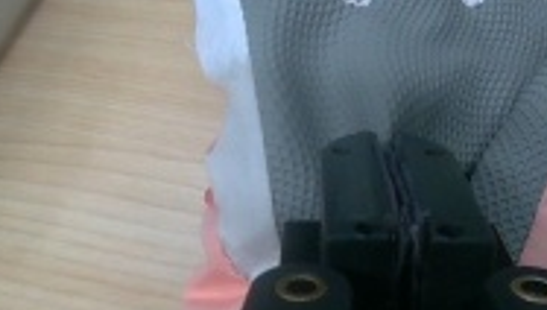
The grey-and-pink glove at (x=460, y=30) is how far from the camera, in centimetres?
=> ~12.9 centimetres
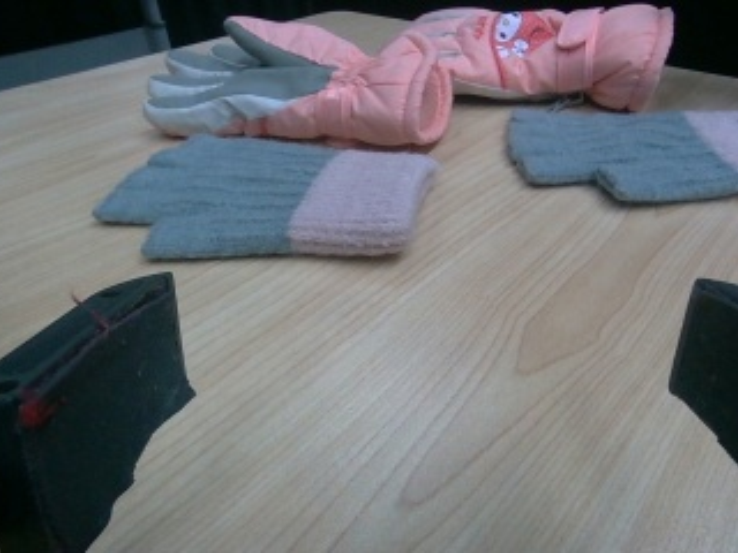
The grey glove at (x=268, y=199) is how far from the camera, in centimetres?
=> ~23.6 centimetres
